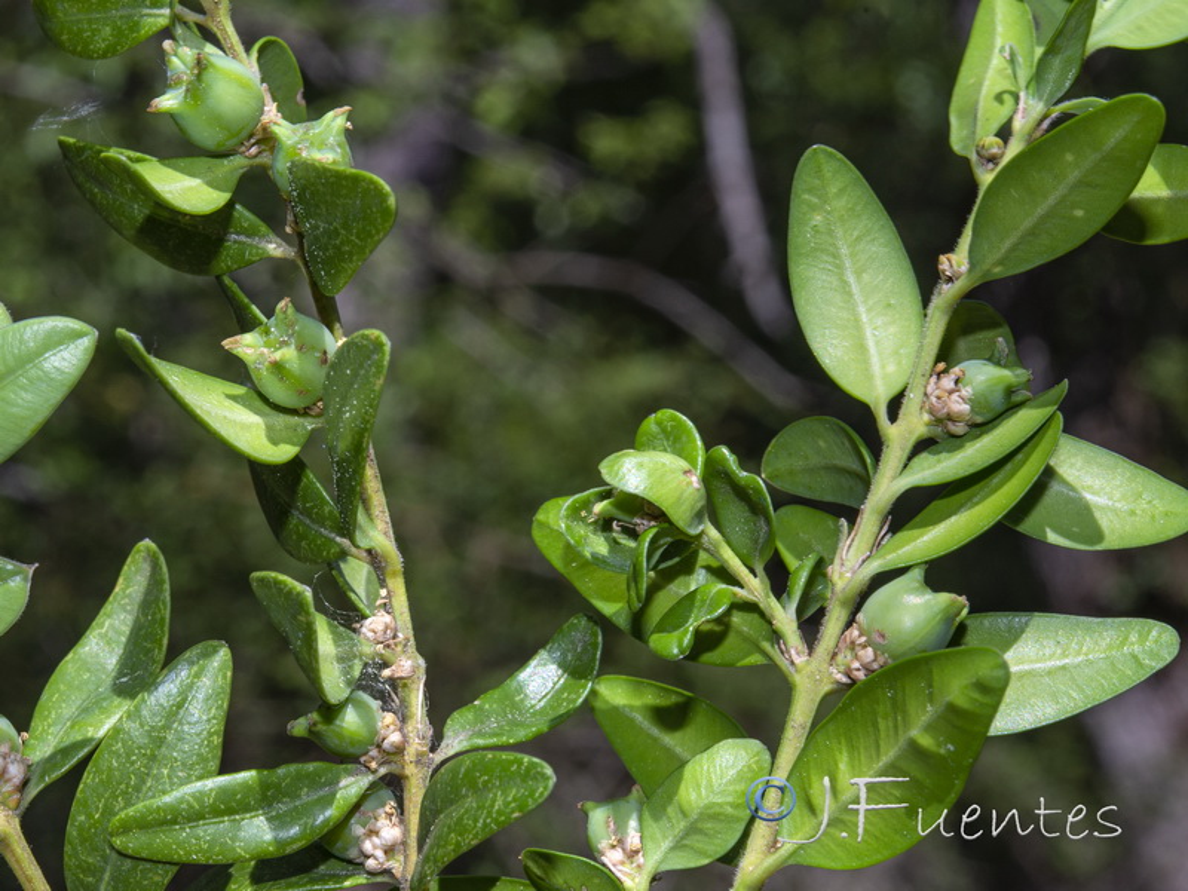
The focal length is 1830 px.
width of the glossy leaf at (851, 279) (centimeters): 0.8
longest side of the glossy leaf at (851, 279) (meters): 0.019
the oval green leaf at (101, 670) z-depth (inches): 4.9
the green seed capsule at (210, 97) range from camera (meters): 0.113
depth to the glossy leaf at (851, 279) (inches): 5.0
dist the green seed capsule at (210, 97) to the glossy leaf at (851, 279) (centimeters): 4.5
